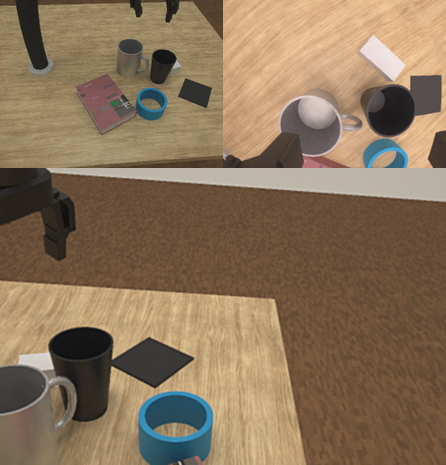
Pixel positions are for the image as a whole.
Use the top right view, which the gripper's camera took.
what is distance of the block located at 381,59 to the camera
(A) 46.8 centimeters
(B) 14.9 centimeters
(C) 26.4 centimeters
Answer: (C)
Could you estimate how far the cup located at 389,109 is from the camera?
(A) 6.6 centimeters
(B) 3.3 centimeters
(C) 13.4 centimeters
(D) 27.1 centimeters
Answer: (D)
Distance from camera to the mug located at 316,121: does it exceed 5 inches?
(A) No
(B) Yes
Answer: (B)
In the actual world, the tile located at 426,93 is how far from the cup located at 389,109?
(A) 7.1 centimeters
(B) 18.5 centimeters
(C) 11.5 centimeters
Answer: (C)
